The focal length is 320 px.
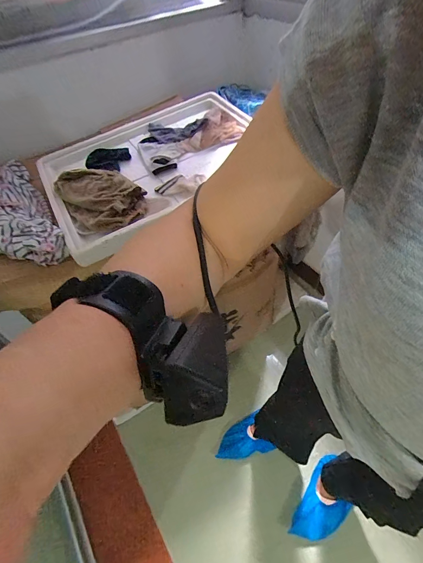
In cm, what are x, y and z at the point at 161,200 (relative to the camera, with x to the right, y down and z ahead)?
(-12.4, -20.0, 78.0)

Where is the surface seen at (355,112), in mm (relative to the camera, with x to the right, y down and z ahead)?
(77, -90, 168)

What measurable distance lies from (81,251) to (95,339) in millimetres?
598

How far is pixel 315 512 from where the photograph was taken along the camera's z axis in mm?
942

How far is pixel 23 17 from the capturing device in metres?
1.018

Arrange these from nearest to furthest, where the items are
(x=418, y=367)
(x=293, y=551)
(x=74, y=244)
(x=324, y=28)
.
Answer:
(x=324, y=28) < (x=418, y=367) < (x=74, y=244) < (x=293, y=551)

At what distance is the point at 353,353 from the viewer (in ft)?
0.939

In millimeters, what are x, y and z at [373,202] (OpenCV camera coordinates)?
(97, -47, 188)

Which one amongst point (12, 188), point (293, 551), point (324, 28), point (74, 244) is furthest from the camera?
point (293, 551)

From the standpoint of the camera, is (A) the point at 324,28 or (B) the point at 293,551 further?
(B) the point at 293,551

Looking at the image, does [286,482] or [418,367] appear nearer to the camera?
[418,367]

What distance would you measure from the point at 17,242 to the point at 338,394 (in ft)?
2.307

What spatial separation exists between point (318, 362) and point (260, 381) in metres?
1.016

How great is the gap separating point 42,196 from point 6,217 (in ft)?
0.444

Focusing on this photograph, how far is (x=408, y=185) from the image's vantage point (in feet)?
0.506

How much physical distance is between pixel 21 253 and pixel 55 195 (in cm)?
19.3

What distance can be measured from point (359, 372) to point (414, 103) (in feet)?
0.700

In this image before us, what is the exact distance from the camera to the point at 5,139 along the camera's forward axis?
1280 millimetres

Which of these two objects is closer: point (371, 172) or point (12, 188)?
point (371, 172)

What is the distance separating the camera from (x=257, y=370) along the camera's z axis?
136.5cm

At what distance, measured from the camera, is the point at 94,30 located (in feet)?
3.342

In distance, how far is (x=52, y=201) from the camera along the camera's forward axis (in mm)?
790

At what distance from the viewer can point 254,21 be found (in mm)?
1147
